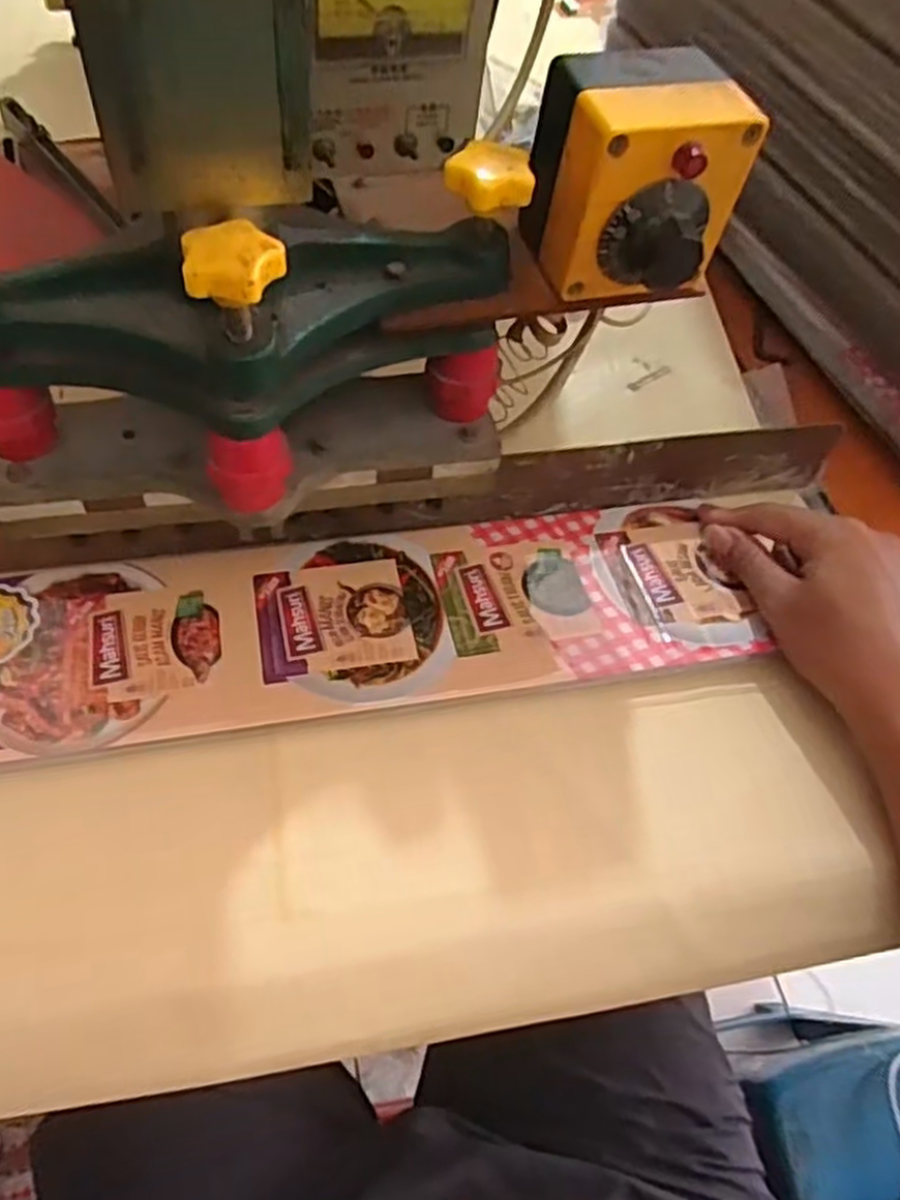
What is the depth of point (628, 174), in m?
0.30
